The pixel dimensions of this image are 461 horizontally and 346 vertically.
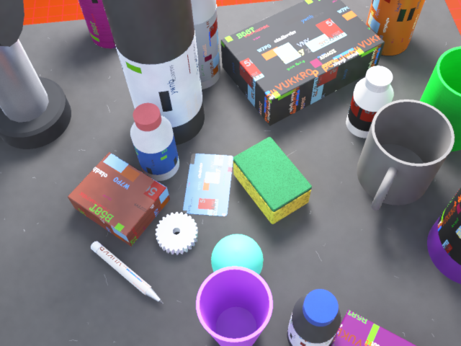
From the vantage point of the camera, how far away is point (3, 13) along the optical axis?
1.750 ft

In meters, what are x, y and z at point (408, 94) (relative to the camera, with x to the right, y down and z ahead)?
(0.244, -0.107, 0.716)

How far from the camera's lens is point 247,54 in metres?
0.69

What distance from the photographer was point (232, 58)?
27.45 inches

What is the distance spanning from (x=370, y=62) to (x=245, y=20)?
203 millimetres

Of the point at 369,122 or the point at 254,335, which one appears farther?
the point at 369,122

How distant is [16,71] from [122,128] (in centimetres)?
15.3

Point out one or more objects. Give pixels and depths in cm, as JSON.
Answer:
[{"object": "marker", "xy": [124, 271], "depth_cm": 58.8}, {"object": "mug", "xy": [407, 143], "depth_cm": 66.0}]

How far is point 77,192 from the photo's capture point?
617 millimetres

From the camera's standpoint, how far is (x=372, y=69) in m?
0.62

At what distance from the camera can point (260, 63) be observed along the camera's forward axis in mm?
680

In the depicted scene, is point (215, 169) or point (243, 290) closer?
point (243, 290)

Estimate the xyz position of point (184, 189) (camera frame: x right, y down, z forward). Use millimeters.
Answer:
(-57, 21, 651)

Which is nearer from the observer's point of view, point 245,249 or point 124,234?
point 245,249

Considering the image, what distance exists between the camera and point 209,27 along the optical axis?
643mm

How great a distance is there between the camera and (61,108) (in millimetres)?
679

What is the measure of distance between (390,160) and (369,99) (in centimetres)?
9.5

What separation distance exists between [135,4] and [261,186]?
0.24 meters
